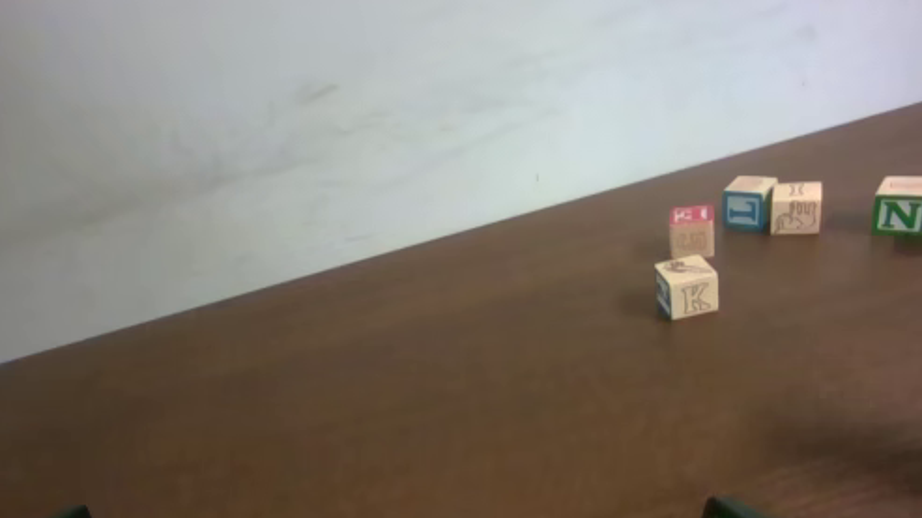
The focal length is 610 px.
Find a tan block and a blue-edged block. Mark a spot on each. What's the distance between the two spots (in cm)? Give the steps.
Tan block: pixel (797, 204), depth ≈ 43.9 cm
Blue-edged block: pixel (743, 206), depth ≈ 47.3 cm
Gap in the image plane ≈ 2.2 cm
Depth gap = 47.3 − 43.9 = 3.4 cm
Total distance = √(gap in the image plane² + depth gap²) = √(2.2² + 3.4²) = 4.0 cm
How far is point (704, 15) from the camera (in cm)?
53.9
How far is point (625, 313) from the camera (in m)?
0.432
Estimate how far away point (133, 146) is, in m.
0.561
